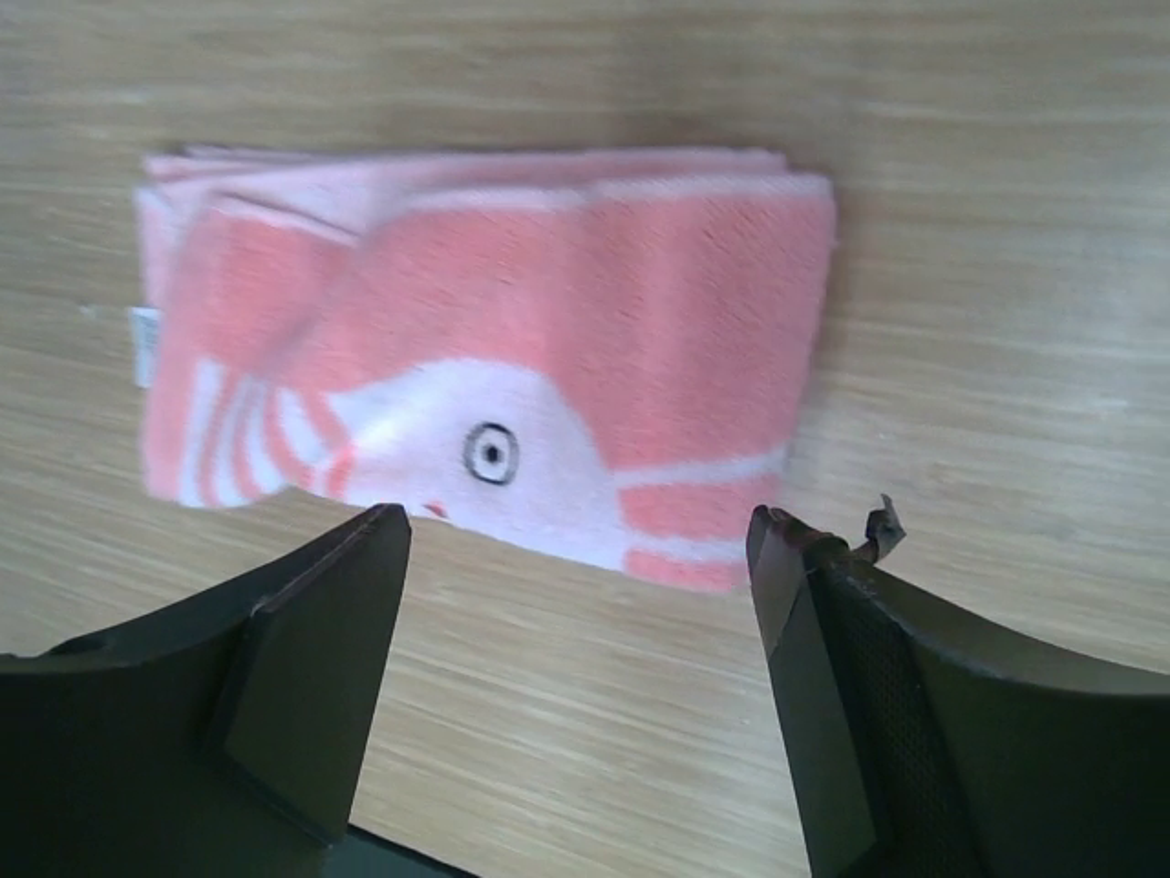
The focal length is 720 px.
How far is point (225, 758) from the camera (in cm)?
7.9
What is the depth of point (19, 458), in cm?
36.7
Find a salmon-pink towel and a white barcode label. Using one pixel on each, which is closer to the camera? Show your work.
Salmon-pink towel: at (542, 352), depth: about 21.1 cm
White barcode label: at (143, 319), depth: about 29.5 cm
Compare the depths: 21.1 < 29.5
Answer: salmon-pink towel
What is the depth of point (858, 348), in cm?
19.8
